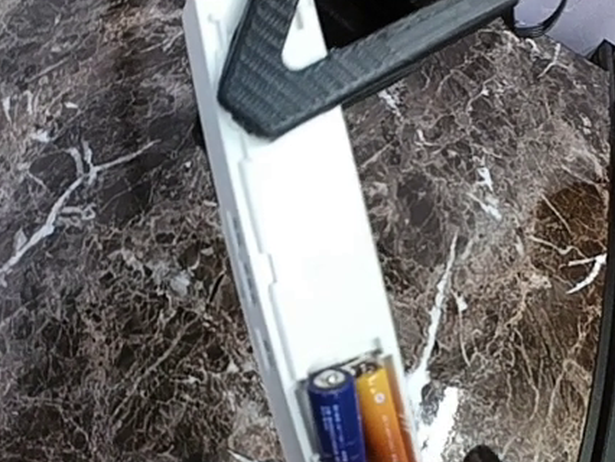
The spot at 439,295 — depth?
roughly 10.9 inches
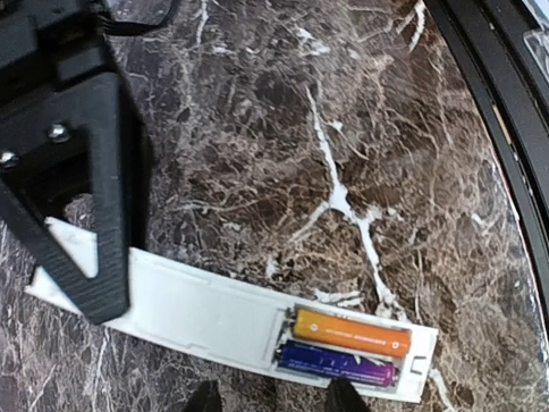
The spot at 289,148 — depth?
roughly 11.6 inches
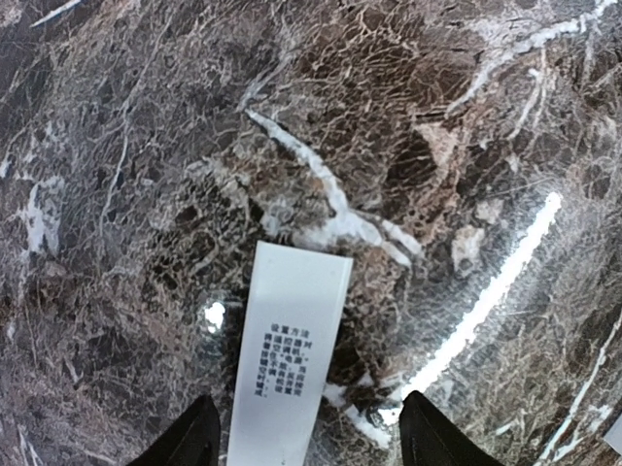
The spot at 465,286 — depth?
roughly 4.0 inches
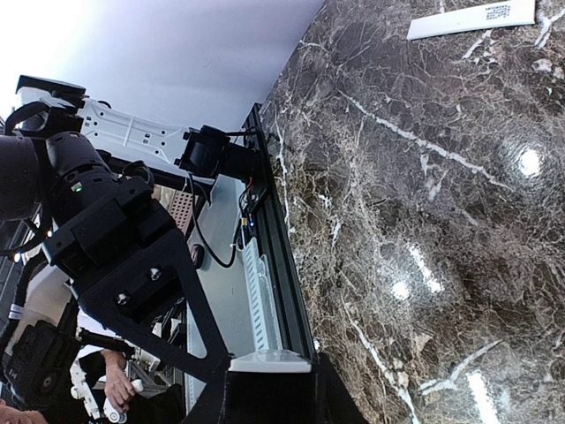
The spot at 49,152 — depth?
roughly 6.7 inches
